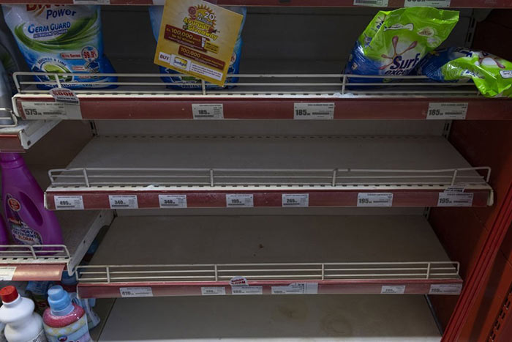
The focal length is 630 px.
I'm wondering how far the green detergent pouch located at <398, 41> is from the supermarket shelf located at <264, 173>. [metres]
A straight line from the supermarket shelf located at <264, 173> to the green detergent pouch located at <398, 41> would be 0.43 m long.

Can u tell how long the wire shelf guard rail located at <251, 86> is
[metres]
End to end, the wire shelf guard rail located at <251, 86> spans about 0.95 m.

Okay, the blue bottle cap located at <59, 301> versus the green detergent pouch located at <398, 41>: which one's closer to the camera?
In the depth comparison of the blue bottle cap located at <59, 301> and the green detergent pouch located at <398, 41>, the closer one is the green detergent pouch.

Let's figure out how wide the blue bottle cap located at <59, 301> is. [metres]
Width-wise, the blue bottle cap located at <59, 301> comes in at 0.05 m.

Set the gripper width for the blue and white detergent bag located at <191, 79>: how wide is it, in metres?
Side to side, the width of the blue and white detergent bag located at <191, 79> is about 0.18 m.

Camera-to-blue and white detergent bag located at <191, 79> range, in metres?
In camera coordinates, the blue and white detergent bag located at <191, 79> has a depth of 1.27 m.

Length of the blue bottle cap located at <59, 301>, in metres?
Measured along its longest side, the blue bottle cap located at <59, 301> is about 0.07 m.

